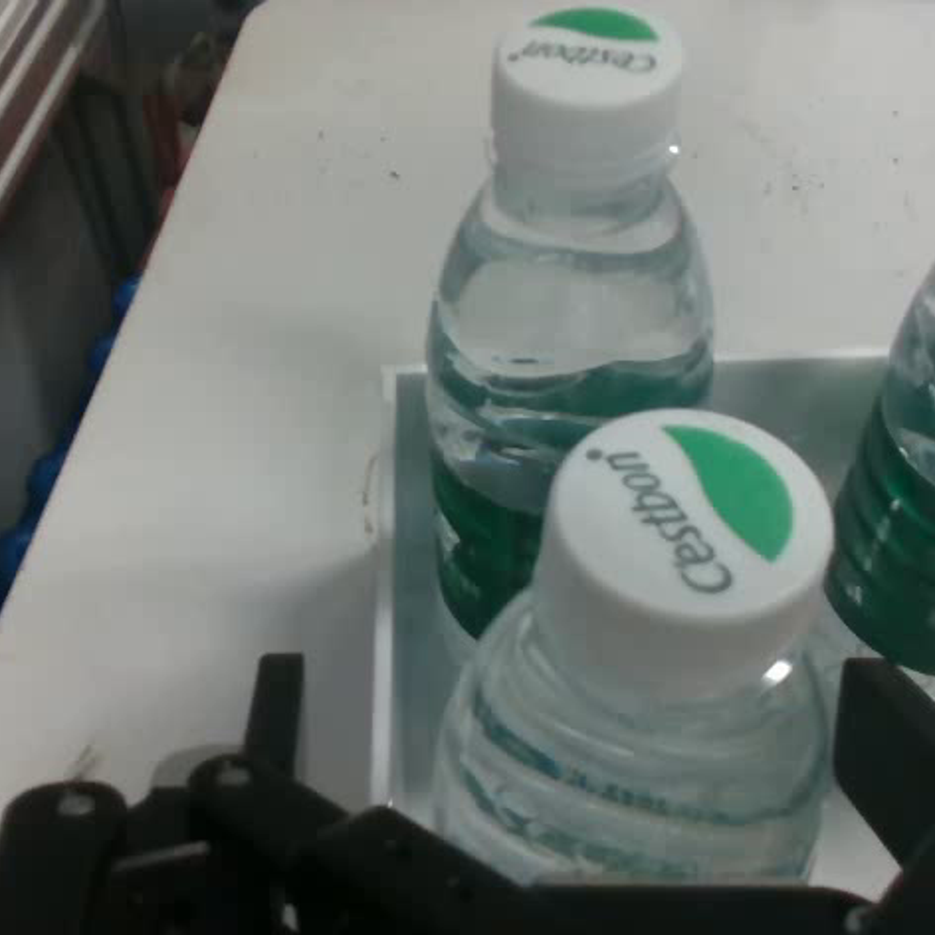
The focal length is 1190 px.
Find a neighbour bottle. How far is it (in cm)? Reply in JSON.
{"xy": [573, 302], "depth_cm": 22.1}
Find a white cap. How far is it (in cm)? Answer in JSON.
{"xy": [688, 525], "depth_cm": 13.8}
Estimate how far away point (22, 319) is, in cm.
75.8
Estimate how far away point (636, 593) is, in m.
0.134
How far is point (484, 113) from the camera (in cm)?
50.7
